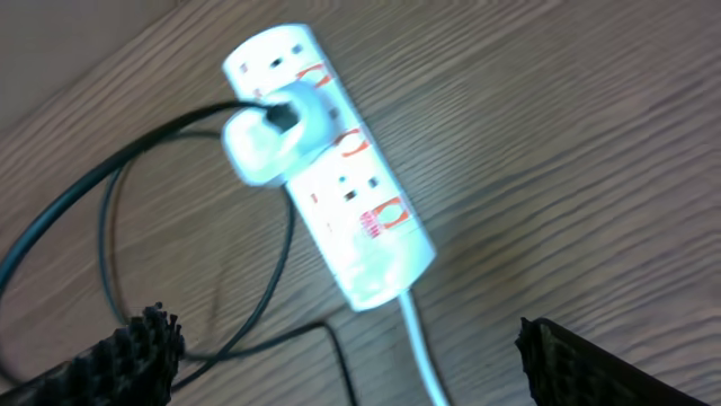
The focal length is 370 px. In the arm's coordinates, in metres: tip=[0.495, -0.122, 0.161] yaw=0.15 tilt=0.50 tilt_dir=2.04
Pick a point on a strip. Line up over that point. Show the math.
Strip: at (381, 265)
Where the gripper would land: (396, 264)
Gap right in the image: about -0.009 m
Gap up in the image: about -0.002 m
Image right, in the arm's axes = (cos(yaw), sin(yaw)) = (cos(0.15), sin(0.15)) = (0.989, 0.149)
Image up, in the arm's axes = (-sin(yaw), cos(yaw)) = (-0.149, 0.989)
Move = gap right * image right + gap up * image up = -0.009 * (0.989, 0.149) + (-0.002) * (-0.149, 0.989) = (-0.009, -0.003) m
Target = tip + move = (0.495, -0.122) + (-0.009, -0.003) = (0.486, -0.125) m
Length of the move = sqrt((-0.009)^2 + (-0.003)^2) = 0.009 m
Already lined up (within 0.02 m)? 0.009 < 0.02, so yes
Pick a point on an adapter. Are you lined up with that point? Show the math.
Adapter: at (265, 141)
Where the gripper would land: (396, 264)
Gap right in the image: about -0.078 m
Gap up in the image: about 0.078 m
Image right, in the arm's axes = (cos(yaw), sin(yaw)) = (cos(0.15), sin(0.15)) = (0.989, 0.149)
Image up, in the arm's axes = (-sin(yaw), cos(yaw)) = (-0.149, 0.989)
Move = gap right * image right + gap up * image up = -0.078 * (0.989, 0.149) + 0.078 * (-0.149, 0.989) = (-0.089, 0.066) m
Target = tip + move = (0.495, -0.122) + (-0.089, 0.066) = (0.406, -0.056) m
Length of the move = sqrt((-0.089)^2 + 0.066^2) = 0.111 m
Lined up (within 0.02 m)? 0.111 >= 0.02, so no
